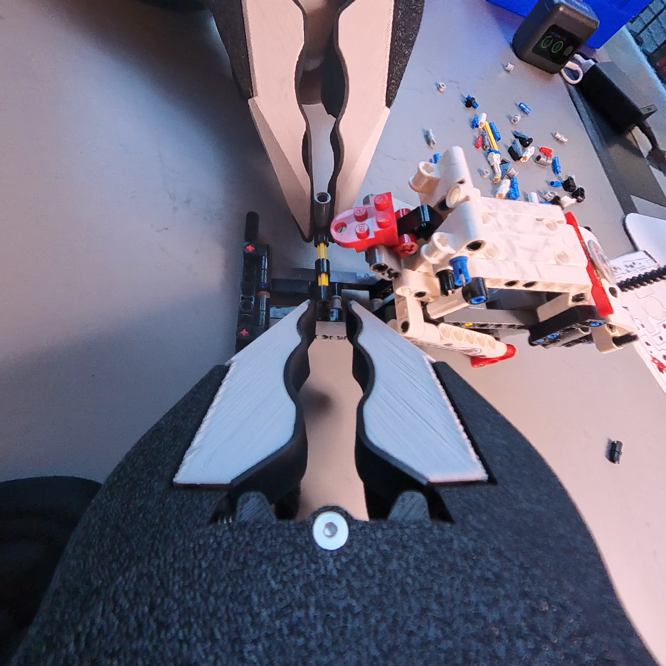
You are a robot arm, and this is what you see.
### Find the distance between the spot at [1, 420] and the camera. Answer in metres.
0.117 metres

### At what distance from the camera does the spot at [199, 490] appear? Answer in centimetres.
6.2 centimetres

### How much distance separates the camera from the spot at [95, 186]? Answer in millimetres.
163 millimetres

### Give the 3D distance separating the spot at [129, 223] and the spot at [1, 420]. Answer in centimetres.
10.3 centimetres

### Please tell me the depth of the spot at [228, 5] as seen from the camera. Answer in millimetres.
124 millimetres

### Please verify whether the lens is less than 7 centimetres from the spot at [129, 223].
nope

